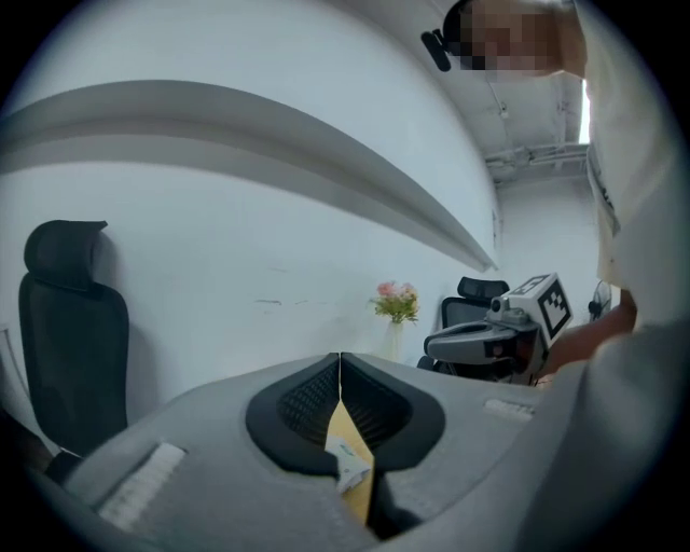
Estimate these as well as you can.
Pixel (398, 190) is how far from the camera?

It's about 25.6 inches away.

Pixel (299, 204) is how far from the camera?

It's about 19.2 inches away.

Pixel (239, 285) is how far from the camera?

It's about 16.2 inches away.

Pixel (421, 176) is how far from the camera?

It's about 23.1 inches away.

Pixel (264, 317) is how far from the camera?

It's about 17.9 inches away.

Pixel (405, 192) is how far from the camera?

It's about 25.9 inches away.

